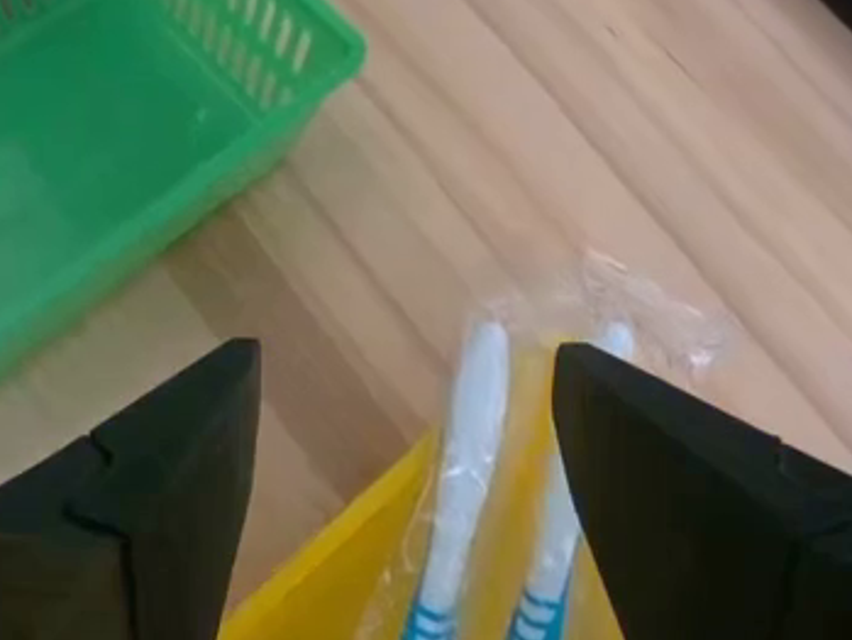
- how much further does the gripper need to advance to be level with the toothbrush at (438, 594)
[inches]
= 1.3
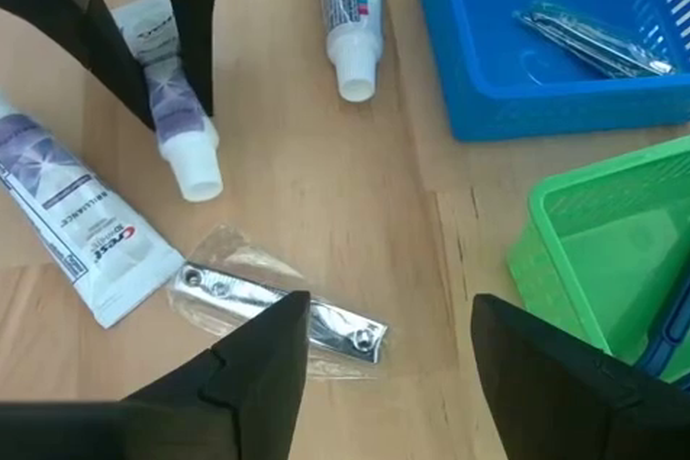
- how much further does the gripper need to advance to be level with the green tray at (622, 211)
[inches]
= 3.4
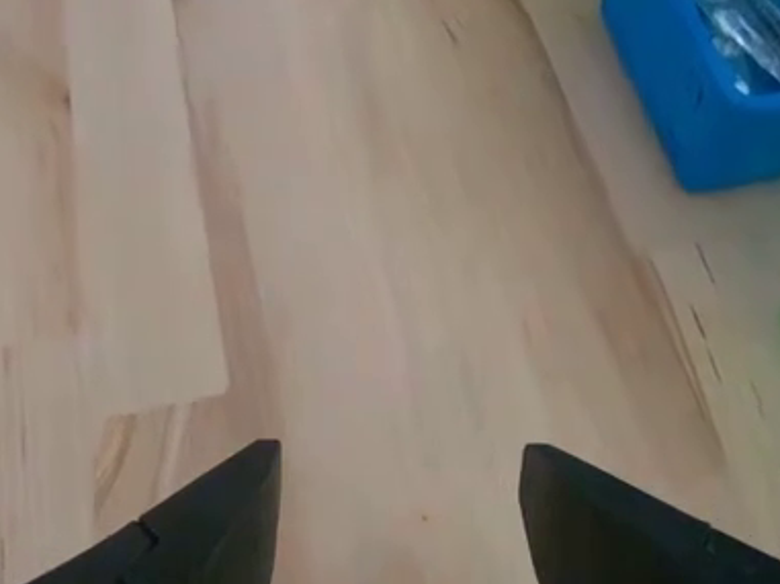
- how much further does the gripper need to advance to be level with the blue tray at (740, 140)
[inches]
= 4.1
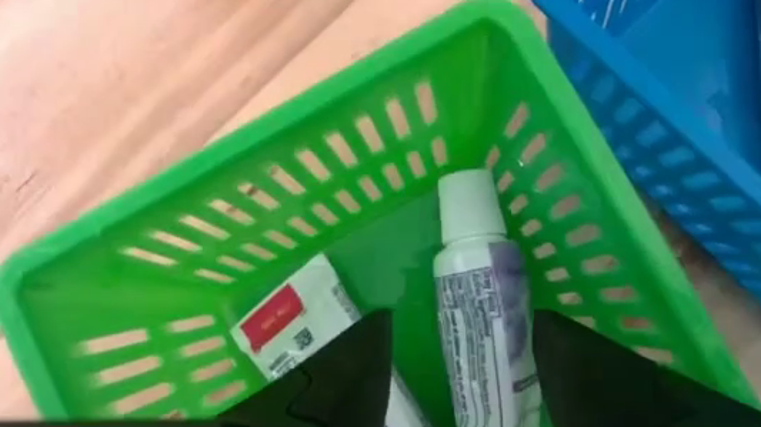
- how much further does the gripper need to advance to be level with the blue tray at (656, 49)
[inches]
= 2.2
